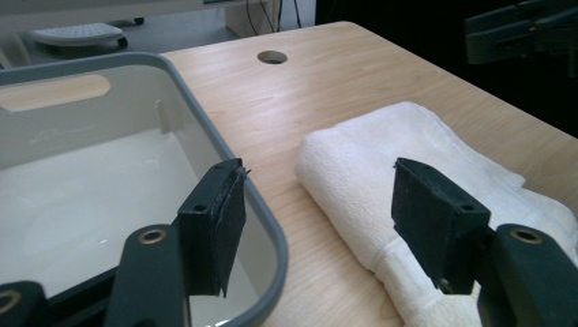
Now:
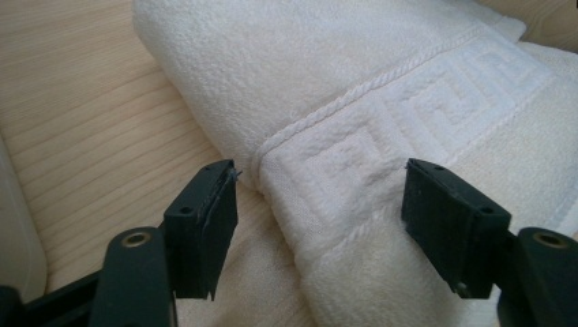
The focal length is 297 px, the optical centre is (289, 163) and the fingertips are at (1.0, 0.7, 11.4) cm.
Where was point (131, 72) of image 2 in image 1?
[281, 188]
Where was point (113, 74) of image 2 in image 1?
[271, 188]
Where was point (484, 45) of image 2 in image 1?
[498, 193]
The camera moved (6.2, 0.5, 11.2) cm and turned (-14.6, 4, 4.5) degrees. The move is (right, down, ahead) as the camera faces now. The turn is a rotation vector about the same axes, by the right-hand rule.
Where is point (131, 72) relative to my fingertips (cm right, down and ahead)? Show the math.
In image 1: (281, 188)
Lens distortion: small
Corrected for the turn = (281, 188) rotated by (14.6, -4, -4.5) degrees = (259, 113)
Disparity in x = 259 - 131 = 128 px
Pixels from centre = 259 - 289 = -30 px
Depth = (focal length * move right - pixels from centre * move ahead) / disparity = (297 * 6.2 - (-30) * 11.2) / 128 = (1841.4 - (-336)) / 128 = 2177.4 / 128 = 17.0 cm
Right of the camera = (x - centre x) * depth / focal length = (131 - 289) * 17.0 / 297 = -9.0 cm
Down from the camera = (y - centre y) * depth / focal length = (72 - 163) * 17.0 / 297 = -5.2 cm
Offset = (right, down, depth) - fingertips = (-9.0, -5.2, 17.0) - (1.0, 0.7, 11.4) = (-10.0, -5.9, 5.6) cm
Is that point where the fingertips would close? no
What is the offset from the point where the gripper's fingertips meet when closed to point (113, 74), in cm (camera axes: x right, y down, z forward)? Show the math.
In image 1: (271, 188)
Lens distortion: small
Corrected for the turn = (271, 188) rotated by (14.6, -4, -4.5) degrees = (249, 114)
Disparity in x = 249 - 113 = 136 px
Pixels from centre = 249 - 289 = -40 px
Depth = (focal length * move right - pixels from centre * move ahead) / disparity = (297 * 6.2 - (-40) * 11.2) / 136 = (1841.4 - (-448)) / 136 = 2289.4 / 136 = 16.8 cm
Right of the camera = (x - centre x) * depth / focal length = (113 - 289) * 16.8 / 297 = -10.0 cm
Down from the camera = (y - centre y) * depth / focal length = (74 - 163) * 16.8 / 297 = -5.0 cm
Offset = (right, down, depth) - fingertips = (-10.0, -5.0, 16.8) - (1.0, 0.7, 11.4) = (-11.0, -5.7, 5.4) cm
Is that point where the fingertips would close? no
